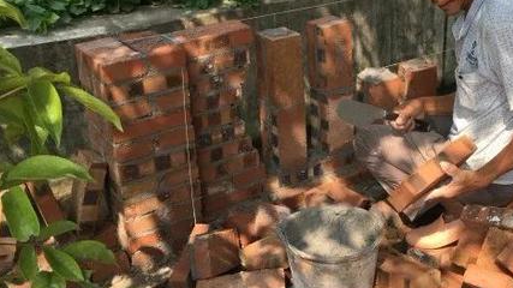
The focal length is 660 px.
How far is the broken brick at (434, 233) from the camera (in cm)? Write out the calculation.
Edges: (407, 243), (463, 222)
Real size ≈ 26.8 cm
Size in the image = √((463 − 407)² + (243 − 222)²) = 60 px
Depth = focal length × real size / size in the image = 660 × 26.8 / 60 = 294.8 cm
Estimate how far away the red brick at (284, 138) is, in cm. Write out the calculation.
Edges: (284, 108), (284, 171)
Real size ≈ 33.8 cm
Size in the image = 171 − 108 = 63 px
Depth = focal length × real size / size in the image = 660 × 33.8 / 63 = 354.1 cm
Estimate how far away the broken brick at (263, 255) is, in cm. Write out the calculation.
Edges: (239, 256), (286, 255)
Real size ≈ 20.6 cm
Size in the image = √((286 − 239)² + (256 − 255)²) = 47 px
Depth = focal length × real size / size in the image = 660 × 20.6 / 47 = 289.3 cm
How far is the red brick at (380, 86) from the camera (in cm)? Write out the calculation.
Edges: (356, 87), (404, 87)
Real size ≈ 28.4 cm
Size in the image = 404 − 356 = 48 px
Depth = focal length × real size / size in the image = 660 × 28.4 / 48 = 390.5 cm
